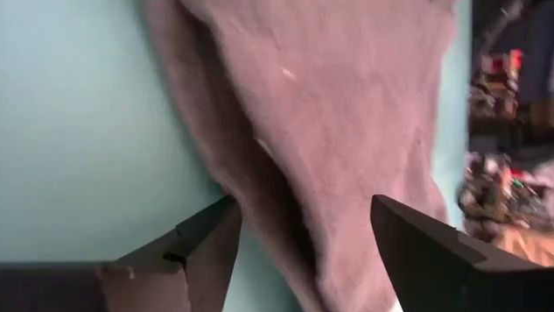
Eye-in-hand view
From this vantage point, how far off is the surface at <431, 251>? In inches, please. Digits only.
2.8
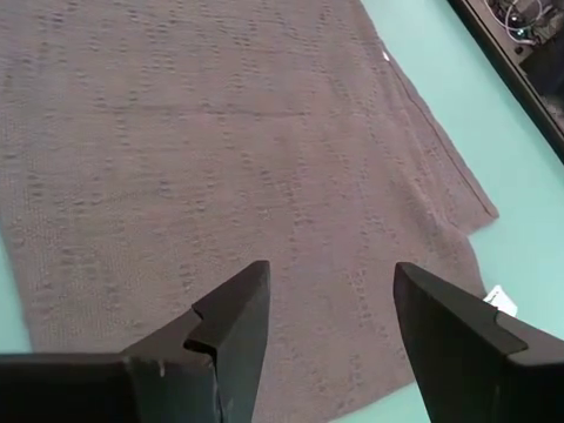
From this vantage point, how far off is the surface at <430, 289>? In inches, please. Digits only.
3.3
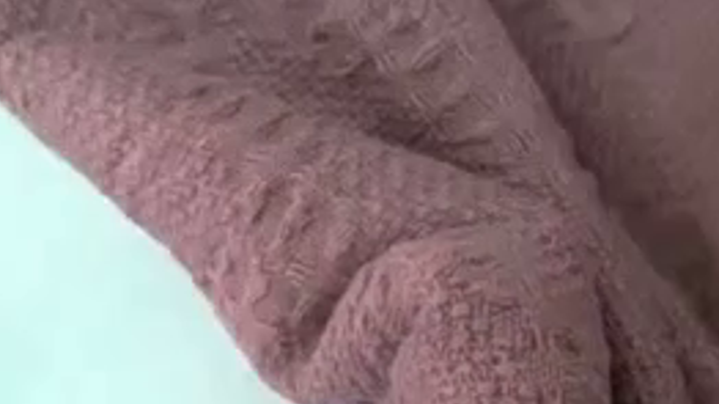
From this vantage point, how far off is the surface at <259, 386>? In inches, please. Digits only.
6.8
